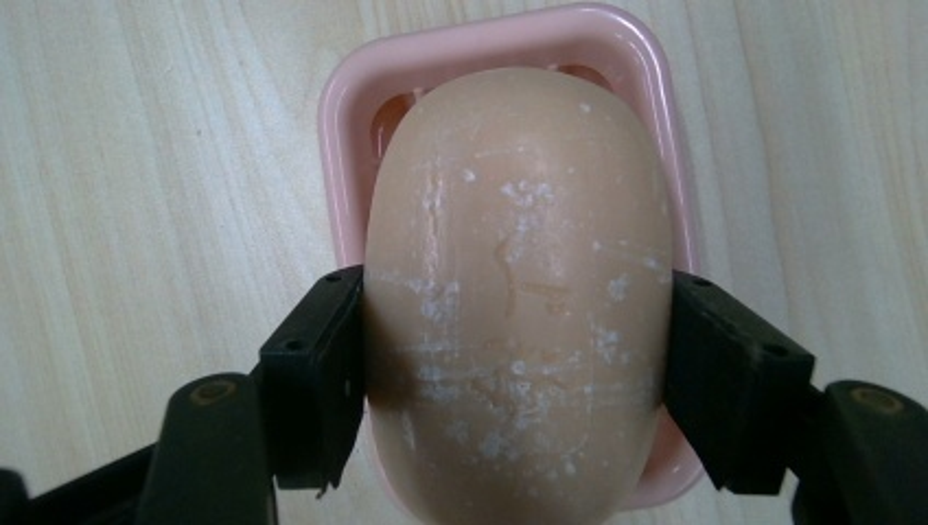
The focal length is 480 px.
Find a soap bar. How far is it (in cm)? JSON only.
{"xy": [517, 259], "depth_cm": 6.8}
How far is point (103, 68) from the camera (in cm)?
15.1
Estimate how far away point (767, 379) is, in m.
0.06
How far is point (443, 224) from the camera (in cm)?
7.0
